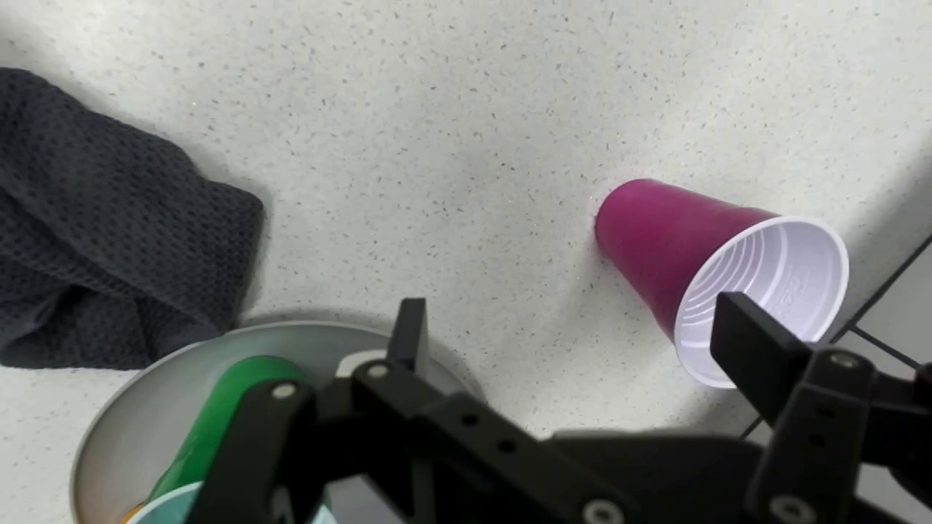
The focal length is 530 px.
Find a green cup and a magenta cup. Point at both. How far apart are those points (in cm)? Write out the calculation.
Green cup: pixel (257, 370), depth ≈ 31.0 cm
Magenta cup: pixel (694, 246), depth ≈ 24.3 cm
Offset in the image plane ≈ 23.7 cm
Depth offset = 31.0 - 24.3 = 6.7 cm
Distance = √(offset in the image plane² + depth offset²) = √(23.7² + 6.7²) = 24.6 cm
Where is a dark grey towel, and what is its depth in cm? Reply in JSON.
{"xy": [131, 235], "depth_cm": 23.3}
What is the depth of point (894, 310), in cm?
42.6
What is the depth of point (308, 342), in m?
0.324
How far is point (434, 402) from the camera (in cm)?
9.6
